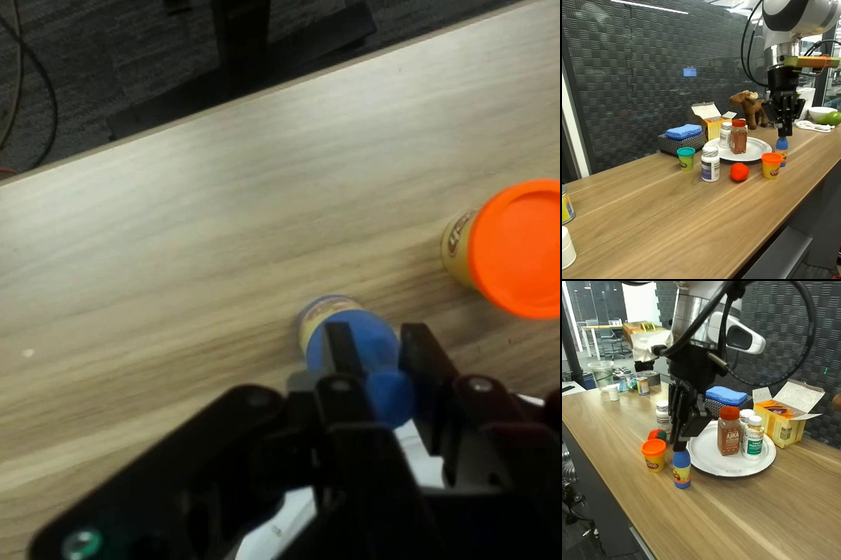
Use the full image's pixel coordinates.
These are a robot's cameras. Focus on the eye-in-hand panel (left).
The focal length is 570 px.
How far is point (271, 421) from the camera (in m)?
0.12
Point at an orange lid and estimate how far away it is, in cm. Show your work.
Location: (540, 248)
Edge pixels: (539, 180), (539, 318)
Size in pixels = 318 - 180 = 138 px
Actual size ~ 5.0 cm
Distance from the camera = focal length * actual size / size in pixels = 570 * 5.0 / 138 = 20.7 cm
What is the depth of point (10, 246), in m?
0.25
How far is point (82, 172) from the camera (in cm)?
25.0
